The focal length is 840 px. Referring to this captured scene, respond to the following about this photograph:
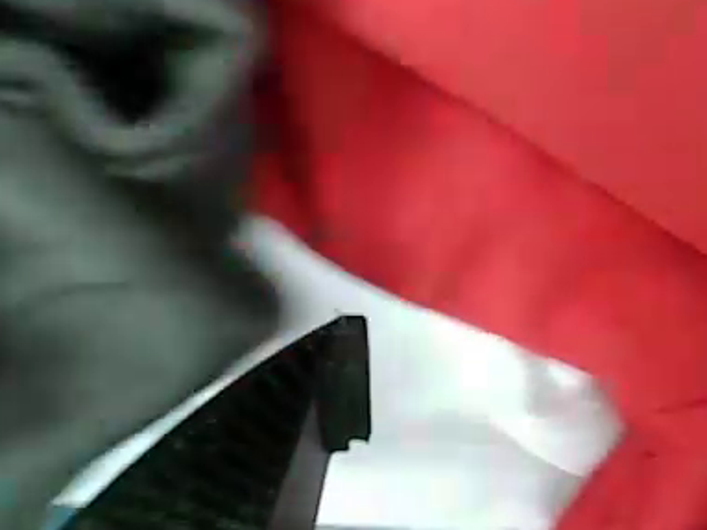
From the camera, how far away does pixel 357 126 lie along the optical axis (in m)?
0.133

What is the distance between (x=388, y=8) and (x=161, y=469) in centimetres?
7.0

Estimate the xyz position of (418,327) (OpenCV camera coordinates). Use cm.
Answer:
(1.2, 1.1, 15.1)

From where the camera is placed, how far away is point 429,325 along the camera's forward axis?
0.150 metres

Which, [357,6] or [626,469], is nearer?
[357,6]

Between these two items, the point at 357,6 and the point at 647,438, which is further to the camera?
the point at 647,438

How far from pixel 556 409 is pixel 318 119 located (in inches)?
2.85

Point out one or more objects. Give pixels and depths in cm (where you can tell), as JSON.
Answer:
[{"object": "red shirt", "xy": [632, 47], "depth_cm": 11.8}, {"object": "dark grey shirt", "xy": [43, 139]}, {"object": "white shirt", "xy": [449, 418], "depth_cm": 16.3}]

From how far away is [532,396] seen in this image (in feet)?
0.521

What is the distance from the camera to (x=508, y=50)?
12.1cm

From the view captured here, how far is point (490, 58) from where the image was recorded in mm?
122

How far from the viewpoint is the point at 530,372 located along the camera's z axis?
6.14 inches

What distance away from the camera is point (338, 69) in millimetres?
130

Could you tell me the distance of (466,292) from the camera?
14.3cm

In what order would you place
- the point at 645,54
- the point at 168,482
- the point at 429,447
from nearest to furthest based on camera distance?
the point at 168,482
the point at 645,54
the point at 429,447

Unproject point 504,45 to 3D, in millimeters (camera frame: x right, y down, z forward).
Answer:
(22, -32, 121)

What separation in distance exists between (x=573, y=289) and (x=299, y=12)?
64 mm

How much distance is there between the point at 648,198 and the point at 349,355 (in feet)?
0.174
